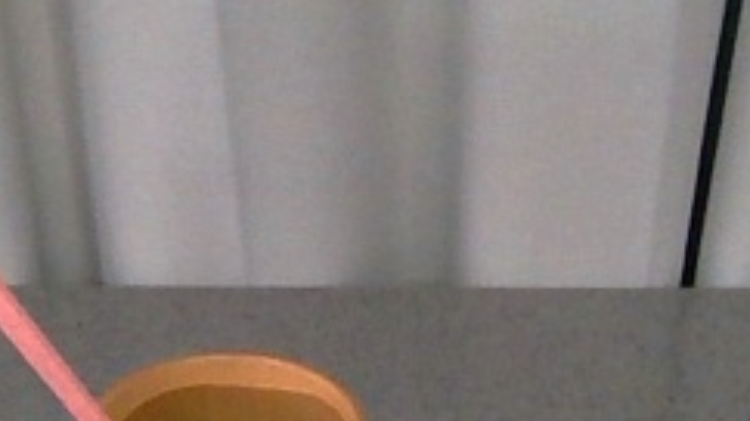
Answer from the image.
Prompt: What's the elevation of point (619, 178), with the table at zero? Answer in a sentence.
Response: Its height is 0.065 meters.

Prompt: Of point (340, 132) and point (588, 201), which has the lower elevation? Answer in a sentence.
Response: It's point (588, 201).

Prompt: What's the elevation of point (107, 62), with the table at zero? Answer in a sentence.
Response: It's 0.127 meters up.

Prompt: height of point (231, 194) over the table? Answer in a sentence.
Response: Its height is 0.058 meters.

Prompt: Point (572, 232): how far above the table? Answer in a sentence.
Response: Its height is 0.031 meters.

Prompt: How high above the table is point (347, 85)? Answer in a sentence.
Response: It's 0.109 meters up.

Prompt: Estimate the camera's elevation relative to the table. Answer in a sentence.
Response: It's 0.344 meters up.

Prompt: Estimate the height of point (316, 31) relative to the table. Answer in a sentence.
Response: Its height is 0.141 meters.

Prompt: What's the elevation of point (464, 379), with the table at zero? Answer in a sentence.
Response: Its height is 0.000 meters.

